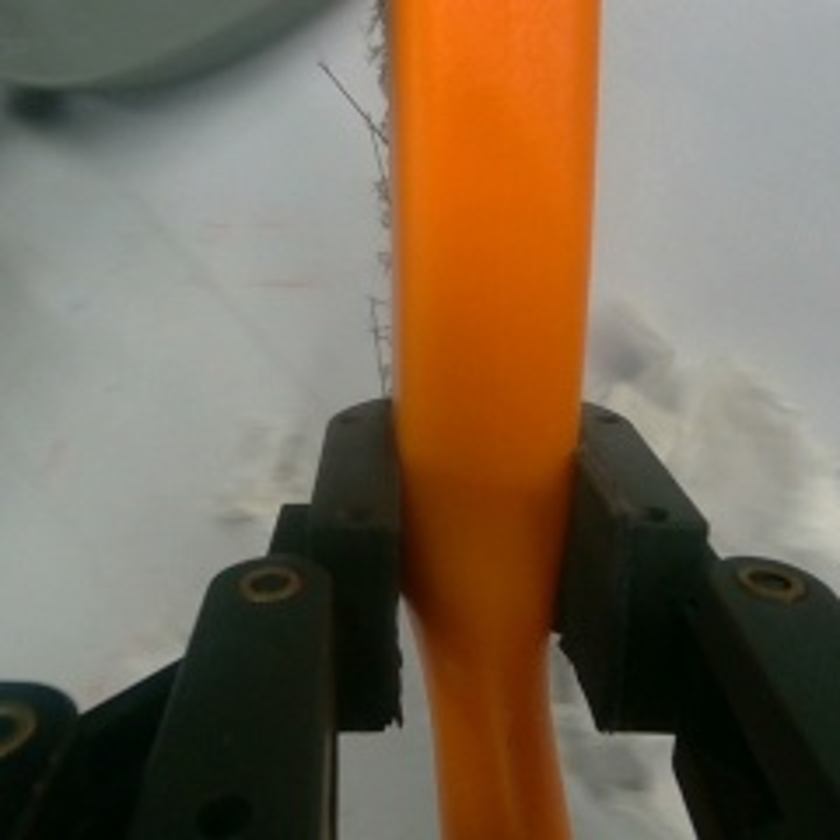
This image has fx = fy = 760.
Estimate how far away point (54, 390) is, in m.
0.27
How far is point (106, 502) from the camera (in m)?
0.25
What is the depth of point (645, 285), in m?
0.22
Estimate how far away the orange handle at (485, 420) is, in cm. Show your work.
Actual size ≈ 2.2 cm
Edges: (393, 420), (579, 420)
Apparent size = 579 - 393 = 186 px
Depth = focal length × actual size / apparent size = 760 × 2.2 / 186 = 9.0 cm
